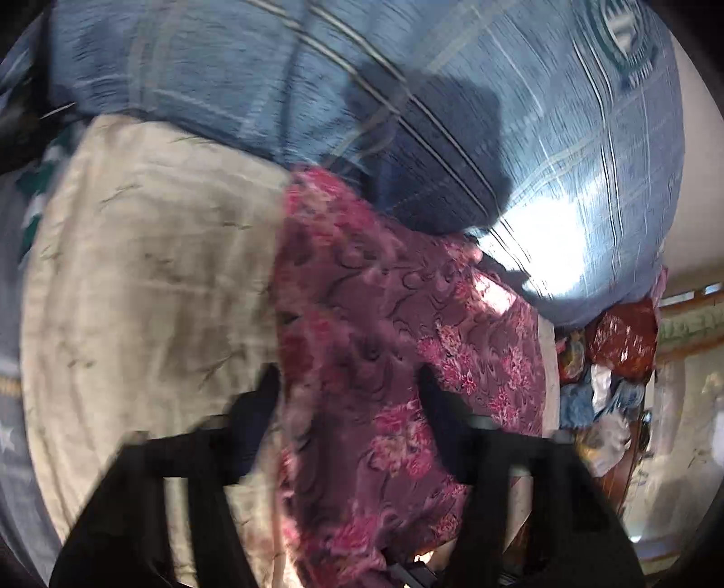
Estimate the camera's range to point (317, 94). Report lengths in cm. 11.9 centimetres.
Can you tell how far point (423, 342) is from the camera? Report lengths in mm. 185 millimetres.
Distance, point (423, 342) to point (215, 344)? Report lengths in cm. 13.1 centimetres.
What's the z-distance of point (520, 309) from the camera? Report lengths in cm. 33.1 centimetres.
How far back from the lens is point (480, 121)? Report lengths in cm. 13.1 centimetres.
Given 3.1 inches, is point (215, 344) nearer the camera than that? No.
